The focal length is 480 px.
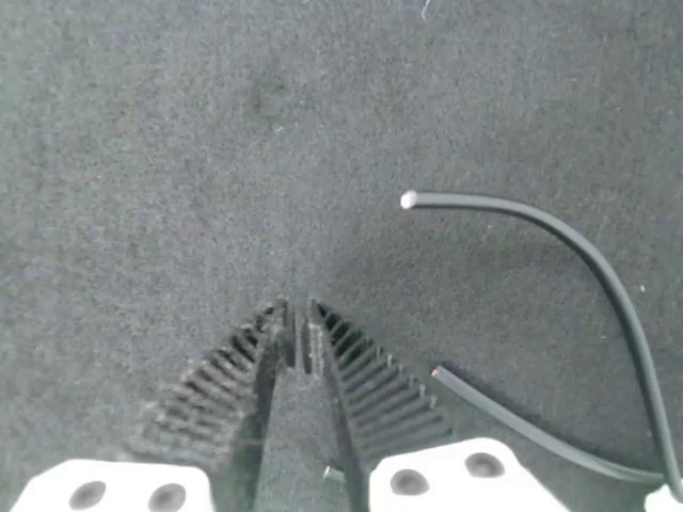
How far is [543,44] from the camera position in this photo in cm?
13.5

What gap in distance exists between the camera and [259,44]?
0.445ft

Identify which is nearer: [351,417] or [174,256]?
[351,417]

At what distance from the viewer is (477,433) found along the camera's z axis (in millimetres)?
149

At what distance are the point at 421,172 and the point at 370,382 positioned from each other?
0.224 feet

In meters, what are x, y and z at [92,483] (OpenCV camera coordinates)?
(-0.036, 0.034, 0.071)

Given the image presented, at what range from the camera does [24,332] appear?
0.479 ft

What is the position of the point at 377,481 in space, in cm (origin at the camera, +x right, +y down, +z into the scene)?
(0.6, 3.4, 7.2)

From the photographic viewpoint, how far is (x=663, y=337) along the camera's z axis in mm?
145

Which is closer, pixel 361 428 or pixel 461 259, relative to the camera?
pixel 361 428

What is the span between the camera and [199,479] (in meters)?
0.071

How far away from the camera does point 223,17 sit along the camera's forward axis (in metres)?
0.135

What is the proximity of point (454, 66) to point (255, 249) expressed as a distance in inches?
3.01

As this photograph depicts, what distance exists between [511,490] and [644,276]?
0.099m

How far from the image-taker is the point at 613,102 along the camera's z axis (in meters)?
0.137

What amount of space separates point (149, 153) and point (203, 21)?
3.9cm
